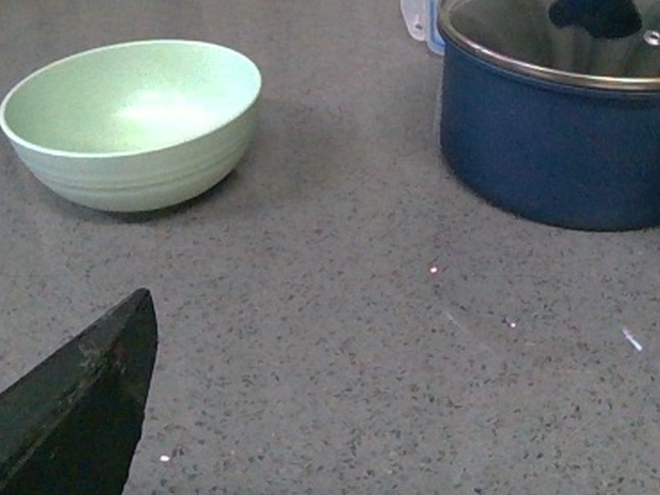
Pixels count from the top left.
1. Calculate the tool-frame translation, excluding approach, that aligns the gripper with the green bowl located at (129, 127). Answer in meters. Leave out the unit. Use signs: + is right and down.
[-0.163, 0.139]
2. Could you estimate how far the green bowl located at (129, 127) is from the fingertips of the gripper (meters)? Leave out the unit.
0.379
